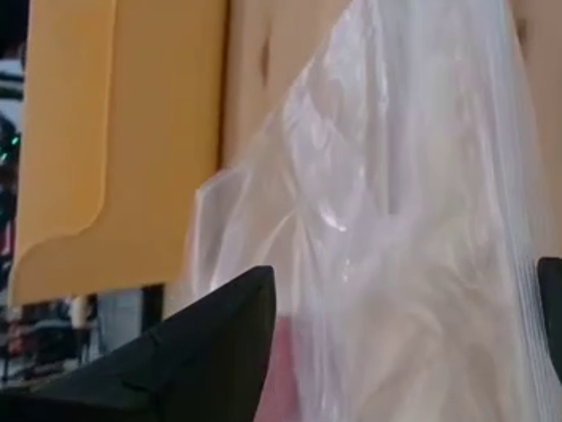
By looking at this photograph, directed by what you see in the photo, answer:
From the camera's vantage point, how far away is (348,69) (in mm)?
215

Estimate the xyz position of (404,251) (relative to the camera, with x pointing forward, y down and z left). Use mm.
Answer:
(174, 14, -43)

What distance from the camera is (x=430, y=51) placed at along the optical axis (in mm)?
170

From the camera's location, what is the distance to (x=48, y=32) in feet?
1.555

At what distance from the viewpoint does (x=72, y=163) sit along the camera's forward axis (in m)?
0.473

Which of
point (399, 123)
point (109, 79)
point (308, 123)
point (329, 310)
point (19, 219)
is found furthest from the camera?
point (19, 219)

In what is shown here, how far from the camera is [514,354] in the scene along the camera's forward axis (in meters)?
0.127

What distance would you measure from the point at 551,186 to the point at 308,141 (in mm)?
128

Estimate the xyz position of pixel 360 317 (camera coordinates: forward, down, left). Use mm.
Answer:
(193, 40, -30)

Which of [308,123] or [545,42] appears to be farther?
[308,123]

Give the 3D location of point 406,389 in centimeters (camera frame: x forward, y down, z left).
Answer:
(16.6, 5.8, -4.1)

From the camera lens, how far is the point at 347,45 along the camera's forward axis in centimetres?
21.7

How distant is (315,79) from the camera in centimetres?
24.1

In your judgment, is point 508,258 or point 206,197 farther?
point 206,197

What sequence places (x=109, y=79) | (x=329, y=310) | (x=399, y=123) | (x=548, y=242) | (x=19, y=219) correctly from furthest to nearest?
(x=19, y=219), (x=109, y=79), (x=329, y=310), (x=399, y=123), (x=548, y=242)

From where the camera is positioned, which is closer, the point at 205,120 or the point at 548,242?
the point at 548,242

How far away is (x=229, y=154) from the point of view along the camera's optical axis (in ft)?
1.180

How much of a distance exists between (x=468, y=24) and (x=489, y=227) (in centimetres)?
6.5

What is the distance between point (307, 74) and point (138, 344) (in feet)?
0.649

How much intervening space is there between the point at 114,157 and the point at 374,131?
0.191 meters

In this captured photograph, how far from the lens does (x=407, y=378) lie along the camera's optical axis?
0.543 feet

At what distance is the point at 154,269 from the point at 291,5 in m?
0.194
